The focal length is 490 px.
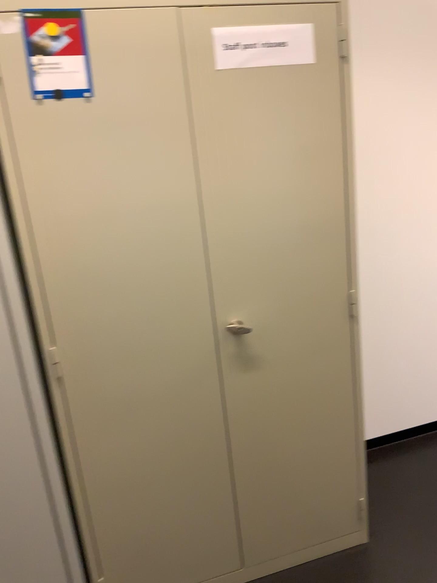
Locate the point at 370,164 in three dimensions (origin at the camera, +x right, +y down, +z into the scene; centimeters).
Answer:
(67, -53, 213)

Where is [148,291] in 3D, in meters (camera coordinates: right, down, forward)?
(-0.20, 0.02, 1.42)

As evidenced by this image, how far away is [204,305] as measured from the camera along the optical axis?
4.85 ft

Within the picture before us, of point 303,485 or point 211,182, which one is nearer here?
point 211,182

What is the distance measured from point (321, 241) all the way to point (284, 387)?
495mm

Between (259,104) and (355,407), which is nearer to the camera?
(259,104)

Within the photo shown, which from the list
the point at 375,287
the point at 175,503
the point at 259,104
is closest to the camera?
the point at 259,104

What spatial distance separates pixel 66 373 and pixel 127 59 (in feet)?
2.86

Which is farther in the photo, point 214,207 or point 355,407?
point 355,407

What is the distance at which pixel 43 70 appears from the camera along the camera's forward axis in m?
1.22

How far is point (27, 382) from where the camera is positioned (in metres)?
1.36

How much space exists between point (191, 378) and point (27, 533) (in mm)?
668

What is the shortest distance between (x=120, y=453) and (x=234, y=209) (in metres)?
0.82

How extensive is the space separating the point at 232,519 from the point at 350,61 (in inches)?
70.7

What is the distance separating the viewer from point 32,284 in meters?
1.31

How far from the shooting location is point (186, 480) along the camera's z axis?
159cm

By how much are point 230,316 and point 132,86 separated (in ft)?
2.33

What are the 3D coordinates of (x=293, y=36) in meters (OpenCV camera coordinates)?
(0.22, -0.71, 1.38)

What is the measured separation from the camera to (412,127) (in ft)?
6.86

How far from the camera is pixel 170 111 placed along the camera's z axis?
1.33 meters

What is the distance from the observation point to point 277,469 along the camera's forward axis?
5.52 ft

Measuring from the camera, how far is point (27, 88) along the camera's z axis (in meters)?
1.22

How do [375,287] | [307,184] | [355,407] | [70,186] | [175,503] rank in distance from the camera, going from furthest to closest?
[375,287], [355,407], [175,503], [307,184], [70,186]
